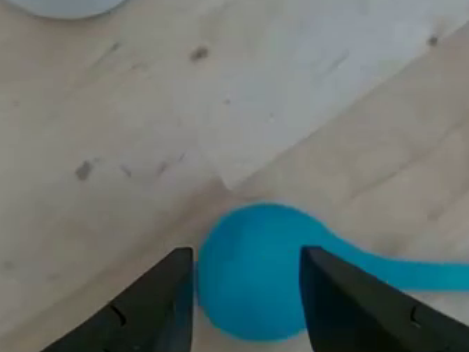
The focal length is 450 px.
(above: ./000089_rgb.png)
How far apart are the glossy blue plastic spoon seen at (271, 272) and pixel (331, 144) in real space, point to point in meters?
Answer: 0.043 metres
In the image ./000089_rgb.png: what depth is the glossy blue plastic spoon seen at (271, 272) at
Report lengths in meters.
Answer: 0.117 metres
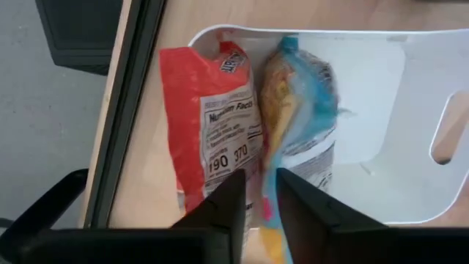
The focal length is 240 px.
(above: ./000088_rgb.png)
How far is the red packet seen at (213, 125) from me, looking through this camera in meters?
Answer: 0.089 metres
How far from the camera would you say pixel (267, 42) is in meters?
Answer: 0.189 metres
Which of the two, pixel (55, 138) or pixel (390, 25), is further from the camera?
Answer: pixel (55, 138)
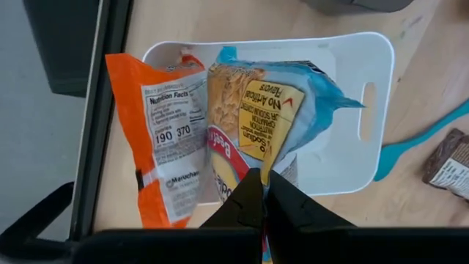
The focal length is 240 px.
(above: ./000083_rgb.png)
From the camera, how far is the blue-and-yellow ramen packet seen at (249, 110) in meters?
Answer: 0.103 metres
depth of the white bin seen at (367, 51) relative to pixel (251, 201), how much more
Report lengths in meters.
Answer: 0.127 metres
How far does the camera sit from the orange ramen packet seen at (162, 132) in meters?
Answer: 0.138 metres
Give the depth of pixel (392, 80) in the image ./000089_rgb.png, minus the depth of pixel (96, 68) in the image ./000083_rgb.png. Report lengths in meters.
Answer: -0.079 metres
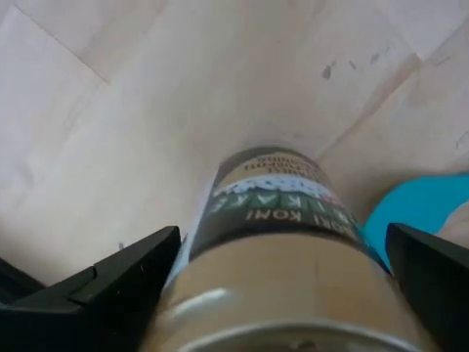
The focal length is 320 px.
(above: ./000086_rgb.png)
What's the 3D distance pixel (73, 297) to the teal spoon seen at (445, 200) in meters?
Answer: 0.148 metres
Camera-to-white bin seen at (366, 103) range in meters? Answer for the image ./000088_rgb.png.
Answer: 0.228 metres
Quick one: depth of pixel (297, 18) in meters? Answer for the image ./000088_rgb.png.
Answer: 0.196 metres
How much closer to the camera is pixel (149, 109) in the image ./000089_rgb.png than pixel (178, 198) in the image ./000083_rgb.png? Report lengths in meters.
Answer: 0.035 metres
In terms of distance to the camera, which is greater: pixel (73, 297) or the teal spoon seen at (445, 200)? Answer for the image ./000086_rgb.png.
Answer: the teal spoon seen at (445, 200)
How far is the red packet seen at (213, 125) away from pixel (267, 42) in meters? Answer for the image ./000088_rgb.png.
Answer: 0.127 metres
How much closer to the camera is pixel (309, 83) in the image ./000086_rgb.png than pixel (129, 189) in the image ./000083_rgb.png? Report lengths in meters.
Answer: 0.160 metres
